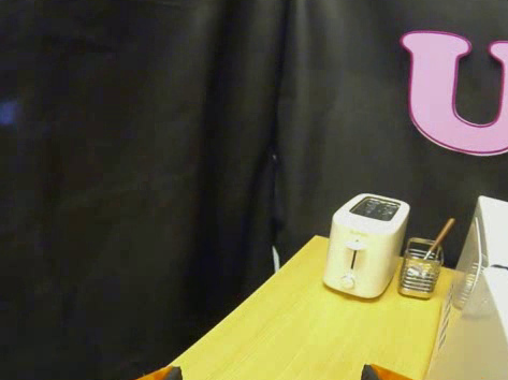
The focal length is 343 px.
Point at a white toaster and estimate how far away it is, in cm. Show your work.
Location: (365, 246)
Edge pixels: (330, 238), (398, 253)
Size in pixels = √((398 − 330)² + (253 − 238)²) = 70 px
Physical size ≈ 12.6 cm
Depth = focal length × physical size / size in pixels = 343 × 12.6 / 70 = 61.7 cm
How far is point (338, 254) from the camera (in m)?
0.611
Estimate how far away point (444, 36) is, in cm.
56.7
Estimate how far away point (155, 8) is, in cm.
44.6
